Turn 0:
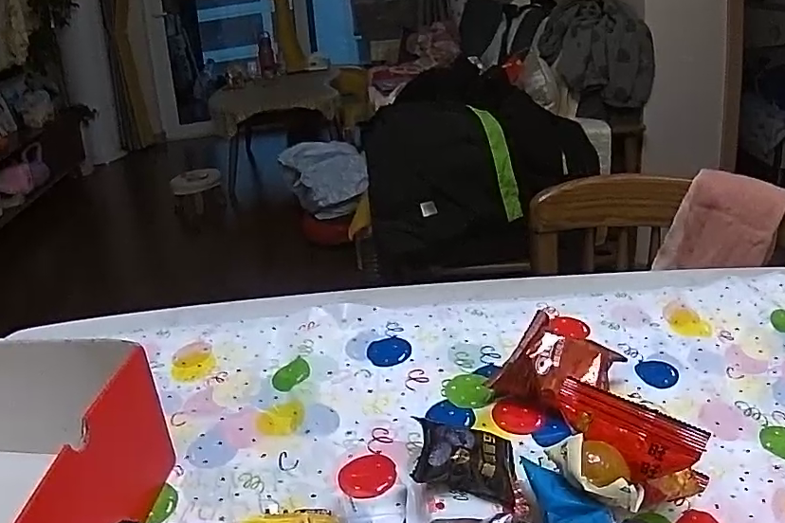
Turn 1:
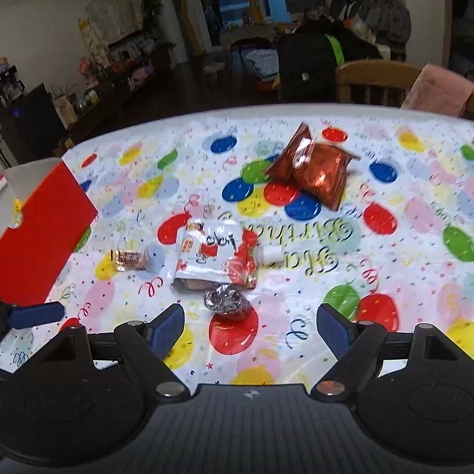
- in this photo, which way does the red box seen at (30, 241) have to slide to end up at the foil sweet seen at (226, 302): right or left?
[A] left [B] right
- [B] right
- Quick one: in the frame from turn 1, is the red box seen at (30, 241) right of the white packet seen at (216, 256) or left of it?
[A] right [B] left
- [B] left
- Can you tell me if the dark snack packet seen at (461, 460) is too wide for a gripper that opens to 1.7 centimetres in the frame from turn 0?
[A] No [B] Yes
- [B] Yes
